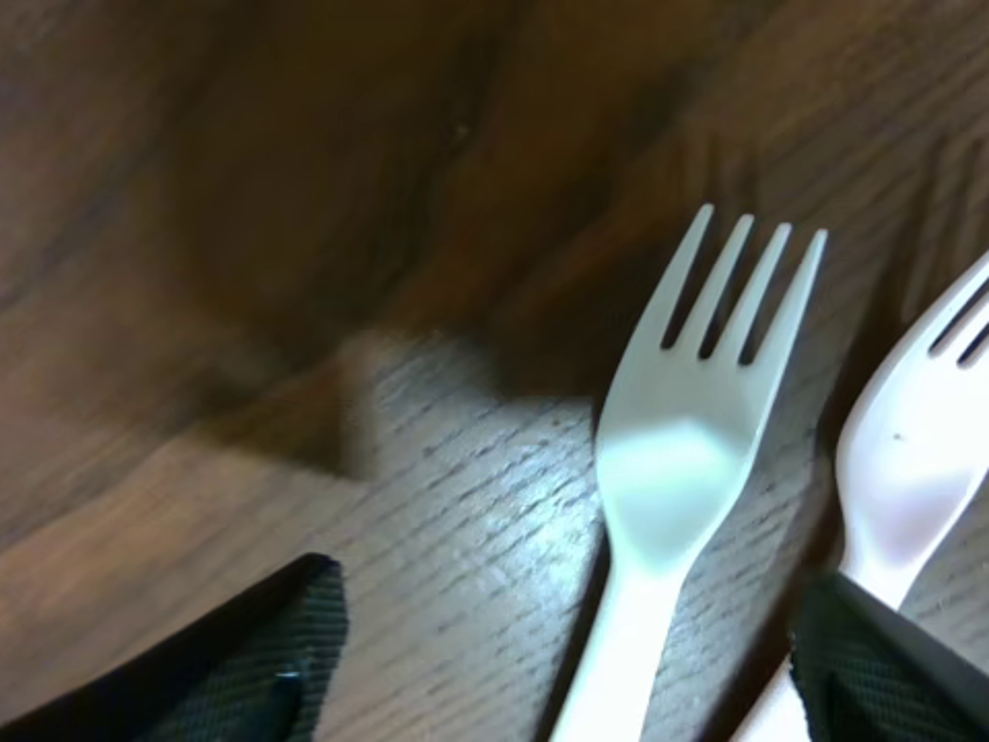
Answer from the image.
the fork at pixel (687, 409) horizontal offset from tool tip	2.0 centimeters right
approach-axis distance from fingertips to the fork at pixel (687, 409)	2.3 centimeters
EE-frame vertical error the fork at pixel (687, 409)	2.1 centimeters up
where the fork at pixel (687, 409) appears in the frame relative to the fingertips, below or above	above
